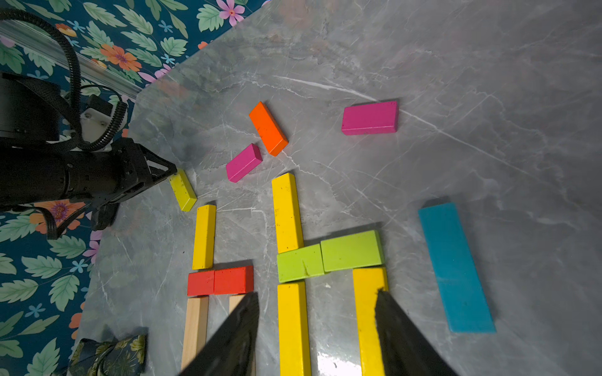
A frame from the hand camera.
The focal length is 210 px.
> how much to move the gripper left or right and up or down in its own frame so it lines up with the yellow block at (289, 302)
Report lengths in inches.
Left 0.9 in / down 4.9 in
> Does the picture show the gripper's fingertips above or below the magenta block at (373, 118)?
Below
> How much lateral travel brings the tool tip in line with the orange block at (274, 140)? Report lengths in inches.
Left 1.9 in
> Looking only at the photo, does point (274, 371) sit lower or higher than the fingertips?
Lower
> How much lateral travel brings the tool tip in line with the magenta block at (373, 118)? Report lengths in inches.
Right 2.7 in
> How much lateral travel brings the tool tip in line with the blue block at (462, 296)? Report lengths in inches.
Right 4.6 in
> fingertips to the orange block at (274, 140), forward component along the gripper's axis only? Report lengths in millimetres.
230 mm
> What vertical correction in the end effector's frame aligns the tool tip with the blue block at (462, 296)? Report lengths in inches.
Down 2.2 in
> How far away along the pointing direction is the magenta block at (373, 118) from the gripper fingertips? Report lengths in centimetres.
17.5 cm
